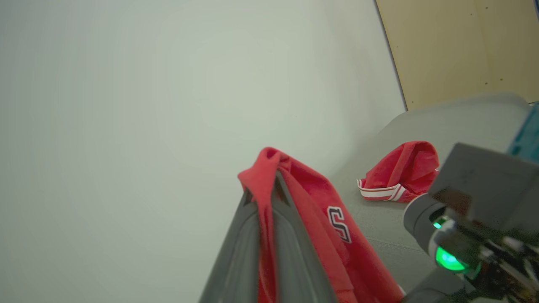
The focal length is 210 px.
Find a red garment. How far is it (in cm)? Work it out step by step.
Location: (399, 179)
Opposite edges: (367, 199), (436, 152)
Span in the image = √((436 − 367)² + (199 − 152)²) = 83 px
True span ≈ 18.3 cm
Depth = focal length × true span ÷ span in the image = 210 × 18.3 ÷ 83 = 46.3 cm
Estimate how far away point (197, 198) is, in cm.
69.2
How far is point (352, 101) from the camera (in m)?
1.280
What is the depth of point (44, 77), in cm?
48.7
